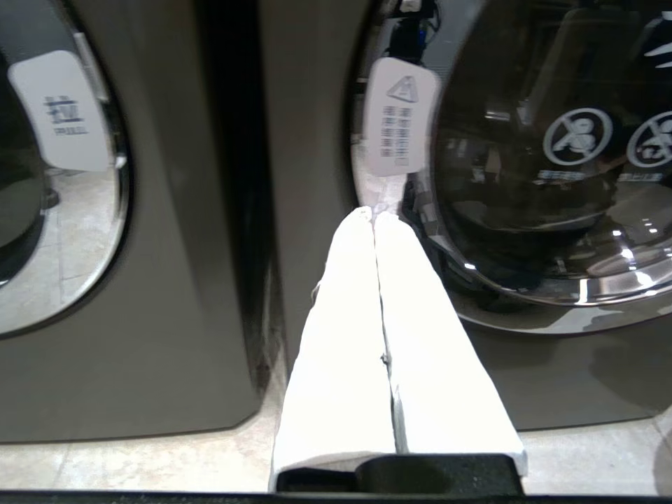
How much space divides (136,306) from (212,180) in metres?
0.187

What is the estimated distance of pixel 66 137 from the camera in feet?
1.208

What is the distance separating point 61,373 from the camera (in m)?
0.592

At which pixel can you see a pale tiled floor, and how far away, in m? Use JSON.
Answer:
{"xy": [92, 465], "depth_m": 0.710}

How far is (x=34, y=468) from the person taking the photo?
27.58 inches

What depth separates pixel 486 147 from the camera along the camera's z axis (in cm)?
40.2

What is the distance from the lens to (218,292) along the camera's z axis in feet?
1.761

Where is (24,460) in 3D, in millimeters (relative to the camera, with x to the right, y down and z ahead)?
(-494, 329, 707)

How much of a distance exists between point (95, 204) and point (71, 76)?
0.386 ft

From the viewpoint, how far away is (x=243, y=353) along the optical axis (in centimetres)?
64.2

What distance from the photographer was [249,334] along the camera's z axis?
2.070ft

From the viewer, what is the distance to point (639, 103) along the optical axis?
1.252ft

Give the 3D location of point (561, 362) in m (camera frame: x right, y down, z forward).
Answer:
(0.311, 0.153, 0.638)

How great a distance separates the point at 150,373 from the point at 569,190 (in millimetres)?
551

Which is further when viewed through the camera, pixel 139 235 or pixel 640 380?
pixel 640 380

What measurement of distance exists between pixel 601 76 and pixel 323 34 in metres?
0.223

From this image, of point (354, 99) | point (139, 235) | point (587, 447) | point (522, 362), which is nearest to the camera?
point (354, 99)

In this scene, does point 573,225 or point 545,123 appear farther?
point 573,225
